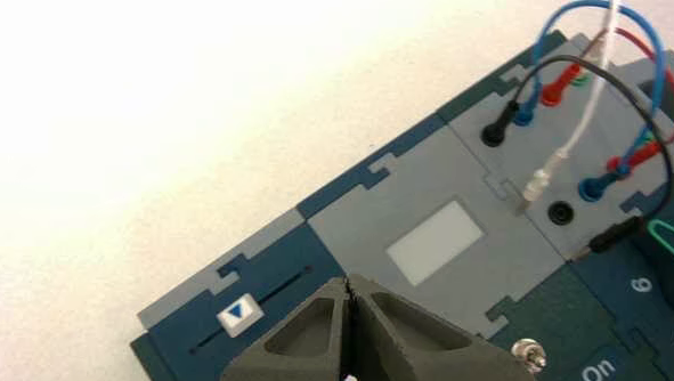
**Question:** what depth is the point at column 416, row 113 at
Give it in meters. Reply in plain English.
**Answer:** Along the camera's viewing axis, the point at column 416, row 113 is 0.385 meters out.

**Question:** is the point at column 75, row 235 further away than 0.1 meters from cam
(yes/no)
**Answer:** Yes.

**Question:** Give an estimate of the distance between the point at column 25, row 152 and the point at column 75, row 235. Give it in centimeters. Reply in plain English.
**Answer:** The point at column 75, row 235 lies at a distance from the point at column 25, row 152 of about 8.0 centimeters.

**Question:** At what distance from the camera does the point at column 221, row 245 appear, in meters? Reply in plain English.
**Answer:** From the lens, the point at column 221, row 245 is about 0.342 meters away.

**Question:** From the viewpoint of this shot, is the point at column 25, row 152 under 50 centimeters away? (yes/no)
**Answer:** Yes.

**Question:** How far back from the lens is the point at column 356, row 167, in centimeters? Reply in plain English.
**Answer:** The estimated depth of the point at column 356, row 167 from the camera is 28.4 centimeters.

